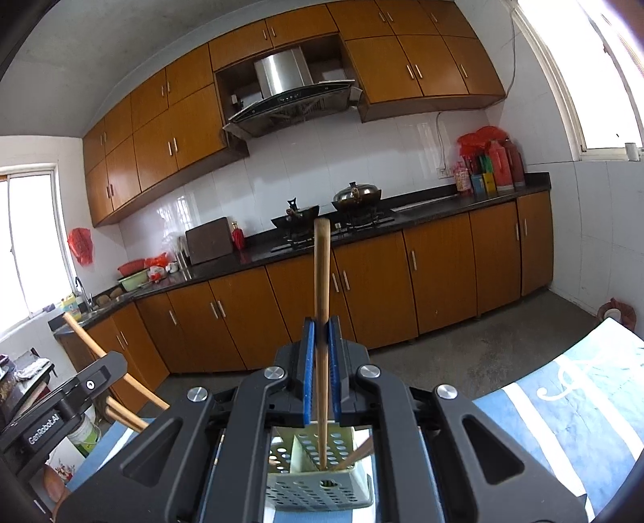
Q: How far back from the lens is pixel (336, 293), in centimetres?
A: Around 134.9 centimetres.
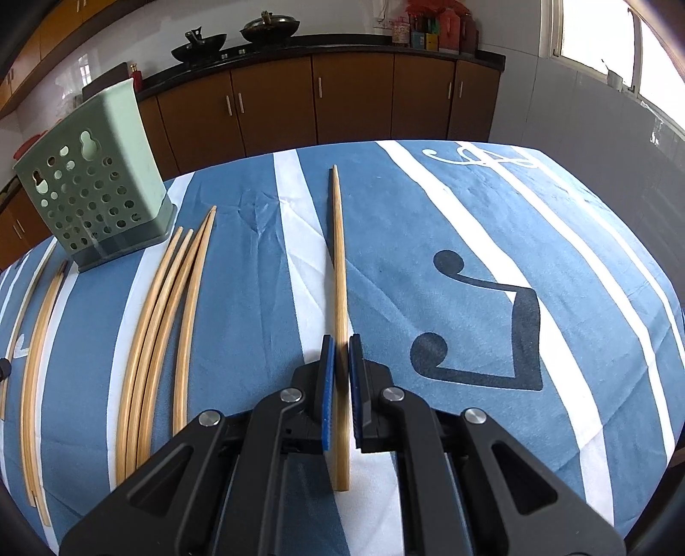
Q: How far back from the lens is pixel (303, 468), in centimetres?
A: Around 9.2 centimetres.
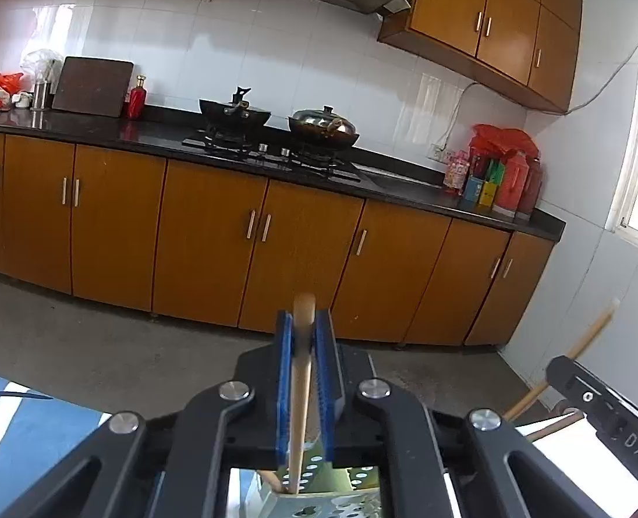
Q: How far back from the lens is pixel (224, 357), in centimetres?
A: Around 138.8 centimetres.
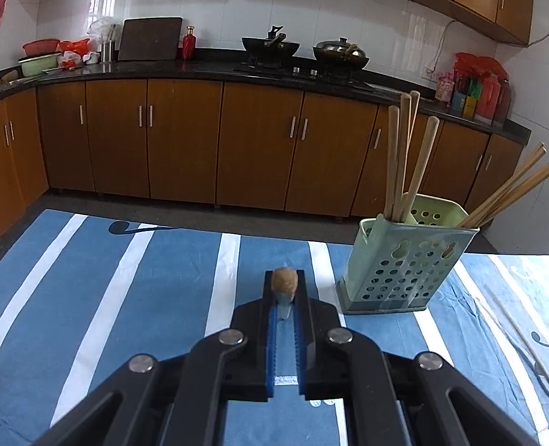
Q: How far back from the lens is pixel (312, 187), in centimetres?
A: Around 154.0 centimetres.
